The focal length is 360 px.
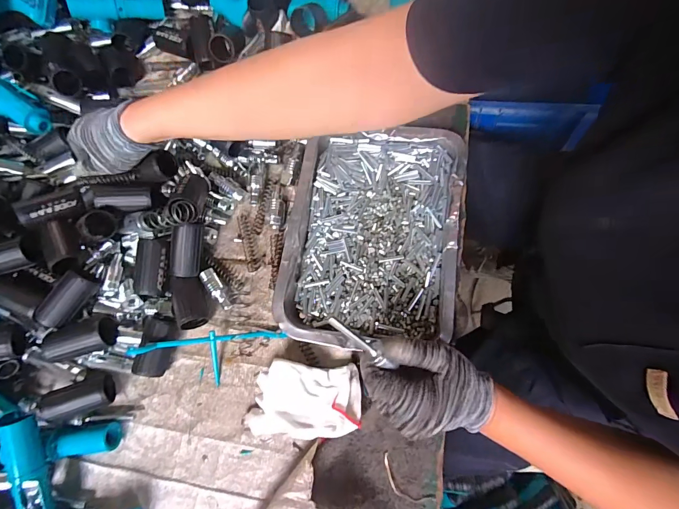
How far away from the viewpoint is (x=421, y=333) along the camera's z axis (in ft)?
1.210

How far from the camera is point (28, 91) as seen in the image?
477mm

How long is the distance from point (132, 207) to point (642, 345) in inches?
19.81

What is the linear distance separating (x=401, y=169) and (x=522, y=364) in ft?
0.970

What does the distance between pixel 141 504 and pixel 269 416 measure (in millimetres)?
173

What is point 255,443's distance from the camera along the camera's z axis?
0.381 m

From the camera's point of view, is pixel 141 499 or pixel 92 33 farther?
pixel 92 33

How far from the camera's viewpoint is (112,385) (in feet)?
1.329

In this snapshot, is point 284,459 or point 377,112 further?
point 284,459

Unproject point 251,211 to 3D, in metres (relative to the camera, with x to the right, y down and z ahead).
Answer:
(-0.111, -0.055, 0.453)

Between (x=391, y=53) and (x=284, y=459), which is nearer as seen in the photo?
(x=391, y=53)

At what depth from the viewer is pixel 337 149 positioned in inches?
16.90

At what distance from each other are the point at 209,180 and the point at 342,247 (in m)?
0.189

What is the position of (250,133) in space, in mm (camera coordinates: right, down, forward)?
(-91, -124, 366)

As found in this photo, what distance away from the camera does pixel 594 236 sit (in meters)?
0.285

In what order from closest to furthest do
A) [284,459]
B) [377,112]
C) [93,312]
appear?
1. [377,112]
2. [284,459]
3. [93,312]

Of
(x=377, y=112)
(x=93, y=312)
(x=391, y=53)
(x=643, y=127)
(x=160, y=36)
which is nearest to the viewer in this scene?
(x=643, y=127)

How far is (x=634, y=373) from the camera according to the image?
0.257 meters

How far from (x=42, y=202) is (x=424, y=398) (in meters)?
0.459

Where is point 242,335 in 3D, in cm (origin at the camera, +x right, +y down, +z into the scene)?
(-10.8, 9.1, 40.1)

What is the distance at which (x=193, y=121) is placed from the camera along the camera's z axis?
35.9cm

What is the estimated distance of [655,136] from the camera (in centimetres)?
22.2

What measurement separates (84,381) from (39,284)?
0.120m
